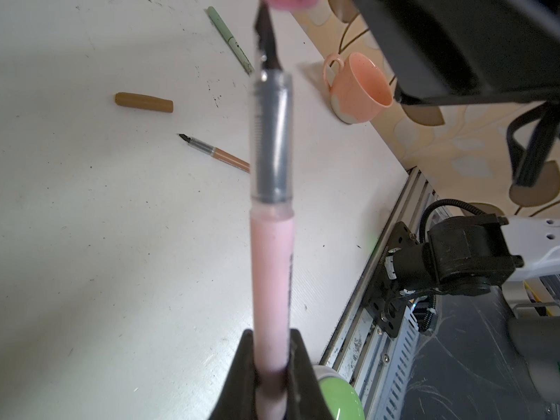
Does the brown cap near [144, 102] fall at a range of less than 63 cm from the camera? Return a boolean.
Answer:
true
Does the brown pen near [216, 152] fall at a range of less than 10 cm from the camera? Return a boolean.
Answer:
false
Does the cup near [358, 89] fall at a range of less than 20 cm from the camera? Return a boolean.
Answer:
false
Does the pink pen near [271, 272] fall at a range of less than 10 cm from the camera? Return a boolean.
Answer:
true
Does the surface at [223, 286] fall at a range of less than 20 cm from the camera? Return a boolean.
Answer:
false
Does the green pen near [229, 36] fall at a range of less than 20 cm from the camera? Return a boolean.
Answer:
false
